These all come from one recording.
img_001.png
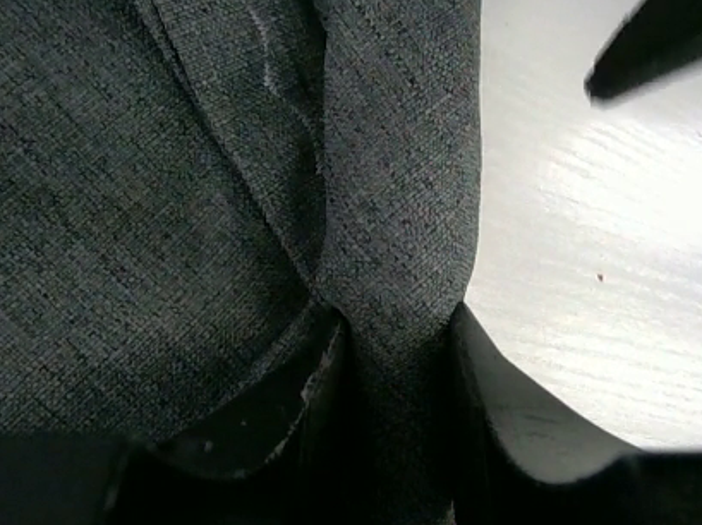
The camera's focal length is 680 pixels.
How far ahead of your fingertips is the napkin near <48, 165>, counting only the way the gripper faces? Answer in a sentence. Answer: Along where the gripper points, the separation between its tips and the napkin near <48, 165> is 0.013 meters.
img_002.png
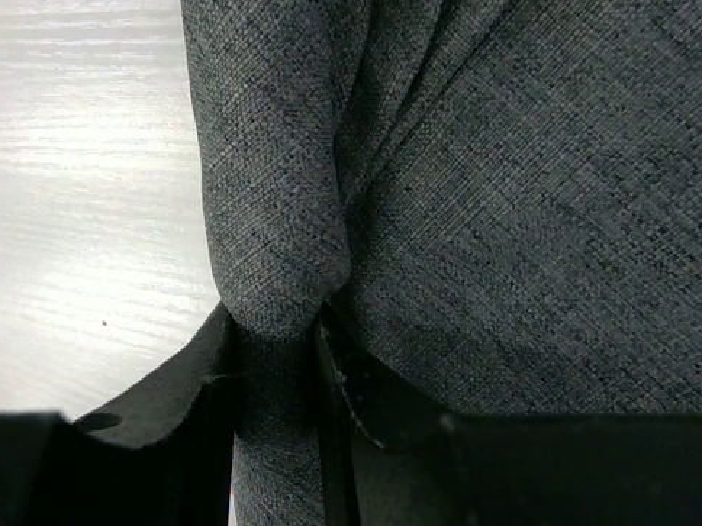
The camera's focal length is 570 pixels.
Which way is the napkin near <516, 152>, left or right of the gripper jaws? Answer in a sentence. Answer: For alignment with the napkin near <516, 152>, the direction of travel is right.
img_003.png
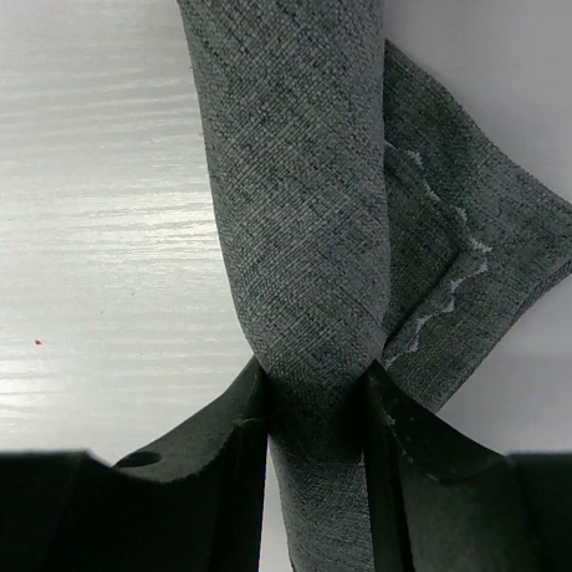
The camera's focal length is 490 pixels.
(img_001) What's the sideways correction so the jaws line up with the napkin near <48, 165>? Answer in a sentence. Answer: The left/right displacement of the napkin near <48, 165> relative to the tool tip is 0.067 meters left.
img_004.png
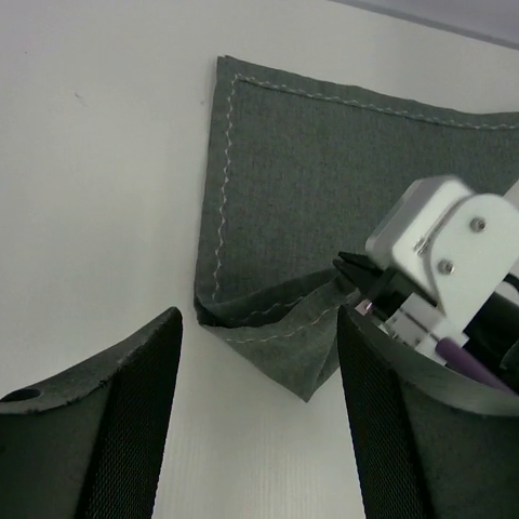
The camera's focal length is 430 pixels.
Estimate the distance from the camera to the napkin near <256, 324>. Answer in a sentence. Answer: The distance from the camera to the napkin near <256, 324> is 0.394 meters.
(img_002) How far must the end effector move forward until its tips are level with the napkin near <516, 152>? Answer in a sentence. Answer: The along-axis distance from the fingertips to the napkin near <516, 152> works out to 0.007 meters.
